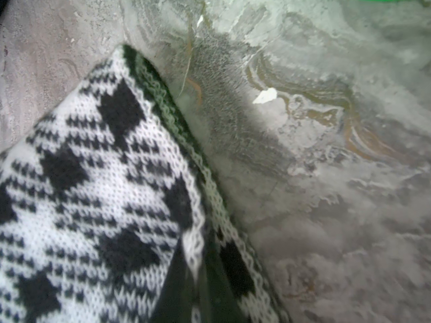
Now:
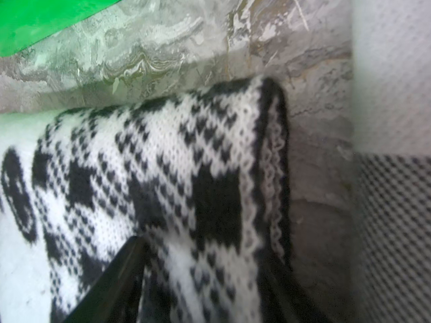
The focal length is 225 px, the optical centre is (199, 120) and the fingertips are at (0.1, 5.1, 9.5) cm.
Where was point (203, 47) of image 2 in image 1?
out of view
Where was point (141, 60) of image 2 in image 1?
[338, 106]
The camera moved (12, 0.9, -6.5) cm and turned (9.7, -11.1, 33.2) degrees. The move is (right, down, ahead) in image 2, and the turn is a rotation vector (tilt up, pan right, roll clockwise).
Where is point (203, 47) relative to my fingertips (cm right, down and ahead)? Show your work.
Same point in image 1: out of view, so can't triangulate
Depth: about 13.1 cm
Right of the camera: about 0.3 cm
Down from the camera: about -4.0 cm
From the fingertips = (right, down, depth) - fingertips = (0.3, -4.0, 13.1) - (0.1, 5.1, 9.5) = (0.2, -9.1, 3.6) cm
Between the fingers? no
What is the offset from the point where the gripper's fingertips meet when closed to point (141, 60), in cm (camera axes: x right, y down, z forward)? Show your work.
Same point in image 1: (338, 106)
Lens distortion: small
With the camera's turn undone = (338, 106) rotated by (-9.7, 11.1, -33.2) degrees = (375, 47)
Shift in x = 375 - 141 = 234 px
Pixels from centre = 375 - 199 = 176 px
Depth = (focal length * move right - pixels from centre * move ahead) / shift = (225 * 12 - 176 * (-6.5)) / 234 = (2700 - (-1144)) / 234 = 3844 / 234 = 16.4 cm
Right of the camera: about -4.2 cm
Down from the camera: about -4.1 cm
From the fingertips = (right, down, depth) - fingertips = (-4.2, -4.1, 16.4) - (0.1, 5.1, 9.5) = (-4.3, -9.2, 6.9) cm
Between the fingers? no
